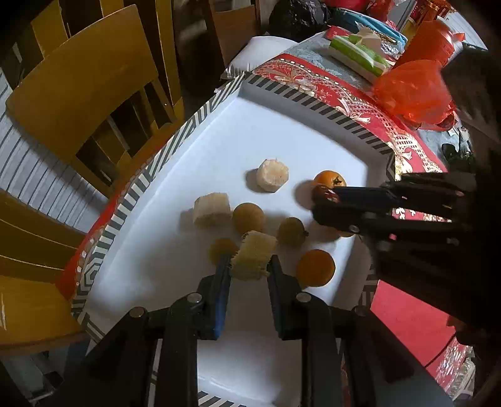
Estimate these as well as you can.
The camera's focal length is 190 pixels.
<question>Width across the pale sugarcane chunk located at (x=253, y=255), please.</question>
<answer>1.8 centimeters</answer>
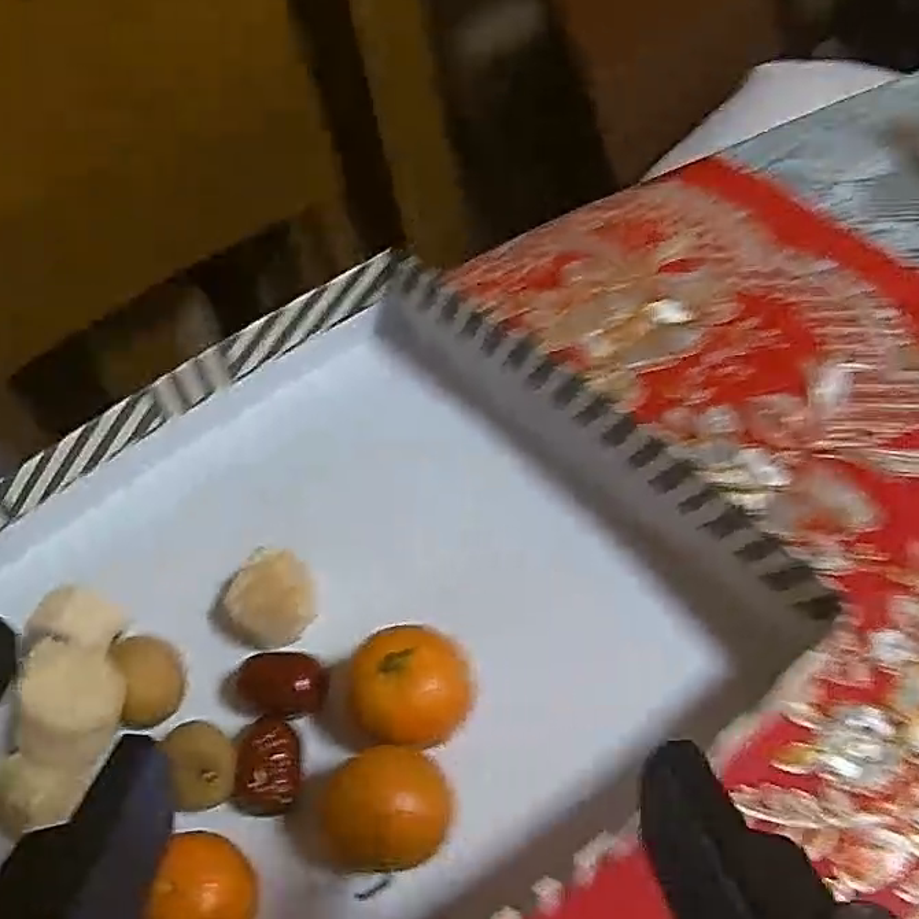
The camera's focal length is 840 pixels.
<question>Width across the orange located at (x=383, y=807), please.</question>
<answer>3.5 centimeters</answer>
